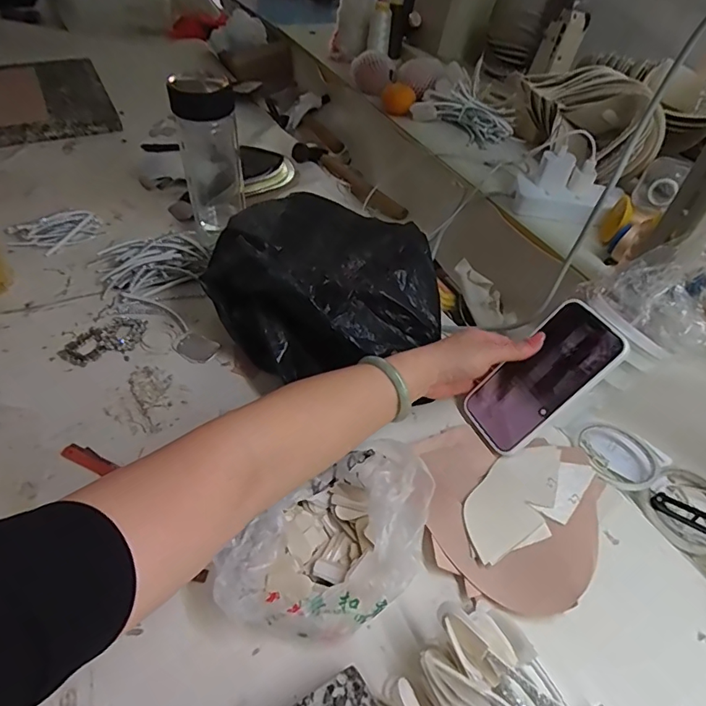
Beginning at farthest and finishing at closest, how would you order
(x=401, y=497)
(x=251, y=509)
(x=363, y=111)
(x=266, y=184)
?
1. (x=363, y=111)
2. (x=266, y=184)
3. (x=401, y=497)
4. (x=251, y=509)

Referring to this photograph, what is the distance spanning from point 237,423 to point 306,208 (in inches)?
15.52

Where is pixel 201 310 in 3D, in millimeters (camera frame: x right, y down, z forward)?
(-199, -56, 640)

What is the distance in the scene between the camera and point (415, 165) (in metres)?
0.852

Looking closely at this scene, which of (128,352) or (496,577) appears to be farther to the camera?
(128,352)

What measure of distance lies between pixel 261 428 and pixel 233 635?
0.178m

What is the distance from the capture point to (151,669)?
1.204 ft

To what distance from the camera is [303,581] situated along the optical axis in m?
0.405

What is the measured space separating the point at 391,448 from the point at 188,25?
1725 millimetres

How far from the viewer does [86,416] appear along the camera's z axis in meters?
0.511

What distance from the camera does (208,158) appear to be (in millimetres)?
704

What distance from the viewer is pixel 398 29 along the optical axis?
1.114 metres

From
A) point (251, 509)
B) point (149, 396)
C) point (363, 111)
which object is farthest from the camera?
point (363, 111)

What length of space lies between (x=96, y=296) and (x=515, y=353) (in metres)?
0.526

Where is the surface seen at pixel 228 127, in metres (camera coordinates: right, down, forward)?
(-0.163, -0.296, 0.639)

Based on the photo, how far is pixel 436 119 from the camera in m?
0.922

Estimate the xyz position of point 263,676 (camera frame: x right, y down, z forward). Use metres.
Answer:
(-0.068, 0.244, 0.367)

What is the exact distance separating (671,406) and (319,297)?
408 mm

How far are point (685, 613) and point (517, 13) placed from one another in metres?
1.108

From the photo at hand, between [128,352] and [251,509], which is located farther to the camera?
[128,352]

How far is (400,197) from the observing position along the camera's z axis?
2.863 ft

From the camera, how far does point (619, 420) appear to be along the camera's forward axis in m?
0.571
